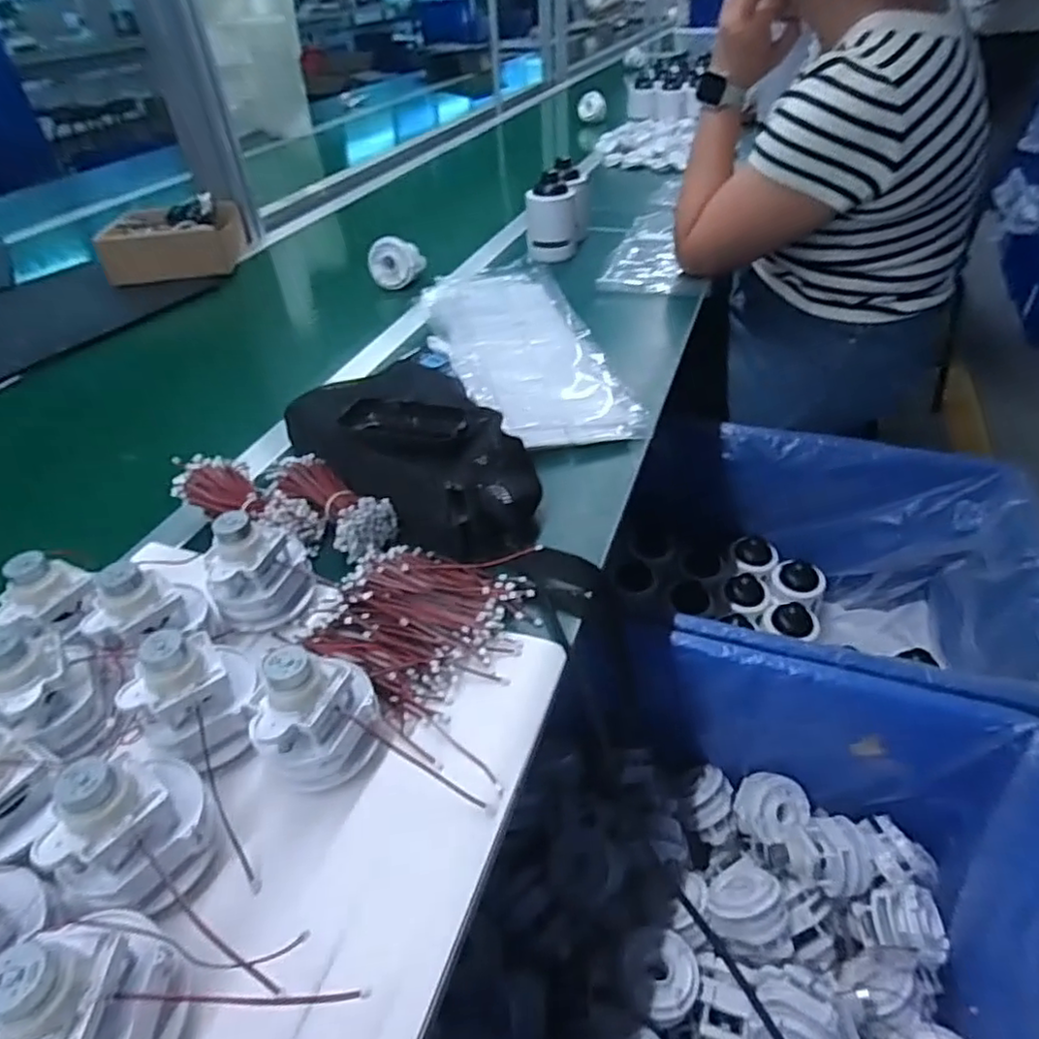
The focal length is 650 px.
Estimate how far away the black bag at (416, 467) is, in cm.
56.6
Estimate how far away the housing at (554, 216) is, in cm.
104.9
